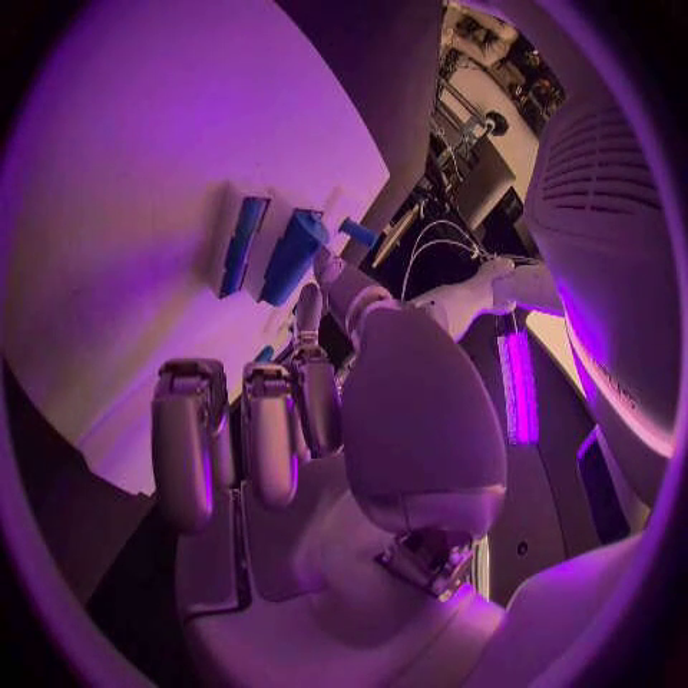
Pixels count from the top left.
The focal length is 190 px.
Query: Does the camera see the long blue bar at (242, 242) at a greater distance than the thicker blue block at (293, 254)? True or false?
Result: False.
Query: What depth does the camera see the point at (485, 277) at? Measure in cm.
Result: 39.9
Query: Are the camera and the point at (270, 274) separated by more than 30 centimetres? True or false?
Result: False.
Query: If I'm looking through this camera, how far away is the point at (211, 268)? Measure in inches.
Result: 3.8
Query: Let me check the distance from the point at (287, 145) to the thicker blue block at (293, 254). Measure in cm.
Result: 5.4
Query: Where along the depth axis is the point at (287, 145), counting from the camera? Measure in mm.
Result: 84
